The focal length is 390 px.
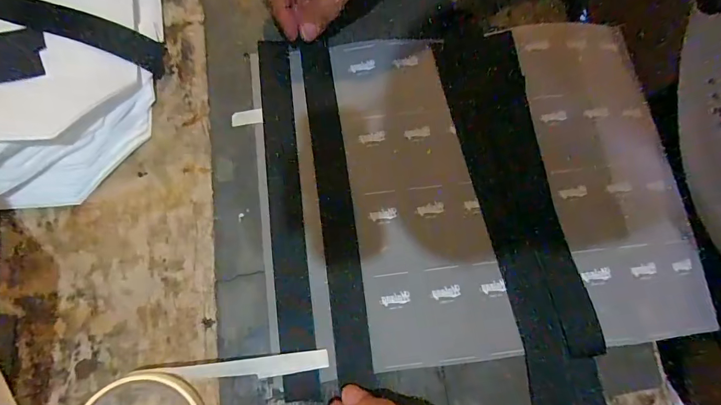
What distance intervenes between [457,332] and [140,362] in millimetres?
220

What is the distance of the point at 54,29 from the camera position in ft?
0.936

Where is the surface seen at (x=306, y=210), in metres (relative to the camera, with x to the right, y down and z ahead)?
(-0.042, 0.006, 0.296)

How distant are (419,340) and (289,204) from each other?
136 millimetres

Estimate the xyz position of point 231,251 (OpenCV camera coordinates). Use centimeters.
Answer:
(-9.6, 3.6, 28.5)

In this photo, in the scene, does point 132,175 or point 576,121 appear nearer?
point 132,175

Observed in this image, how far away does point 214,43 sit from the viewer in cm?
32.5

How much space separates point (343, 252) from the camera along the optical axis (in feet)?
0.955

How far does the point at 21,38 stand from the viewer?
0.280 meters

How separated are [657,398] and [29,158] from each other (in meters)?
0.467

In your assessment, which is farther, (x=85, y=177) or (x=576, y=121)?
(x=576, y=121)

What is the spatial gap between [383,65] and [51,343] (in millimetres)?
320

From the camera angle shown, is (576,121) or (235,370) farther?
(576,121)

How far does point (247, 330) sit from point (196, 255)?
0.218 ft

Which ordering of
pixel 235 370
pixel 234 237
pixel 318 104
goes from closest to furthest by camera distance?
pixel 235 370
pixel 234 237
pixel 318 104

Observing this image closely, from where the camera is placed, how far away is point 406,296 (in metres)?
0.285

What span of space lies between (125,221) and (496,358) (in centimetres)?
28.5

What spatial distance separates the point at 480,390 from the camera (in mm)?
274

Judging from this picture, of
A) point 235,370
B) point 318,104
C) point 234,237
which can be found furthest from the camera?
point 318,104

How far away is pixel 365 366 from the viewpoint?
0.271 m

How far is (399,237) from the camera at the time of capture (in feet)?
0.974

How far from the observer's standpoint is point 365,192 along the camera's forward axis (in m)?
0.303

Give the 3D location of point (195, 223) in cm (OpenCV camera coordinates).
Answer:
(-12.4, 1.6, 28.8)
